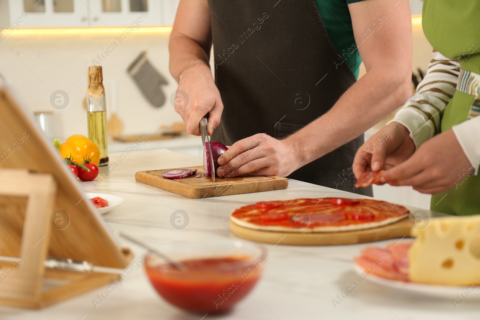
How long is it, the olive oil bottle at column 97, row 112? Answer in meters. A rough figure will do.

Around 0.27 meters, longest side.

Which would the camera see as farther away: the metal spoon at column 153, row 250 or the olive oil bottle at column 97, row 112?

The olive oil bottle is deeper.

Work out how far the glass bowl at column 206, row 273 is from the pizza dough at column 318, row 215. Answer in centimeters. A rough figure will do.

Looks like 37 centimeters.

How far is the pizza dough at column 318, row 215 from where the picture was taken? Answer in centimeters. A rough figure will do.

I'd estimate 122 centimeters.

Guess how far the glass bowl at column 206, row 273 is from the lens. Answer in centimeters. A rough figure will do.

About 90 centimeters from the camera.

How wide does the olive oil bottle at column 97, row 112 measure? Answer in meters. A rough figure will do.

0.05 meters or so.

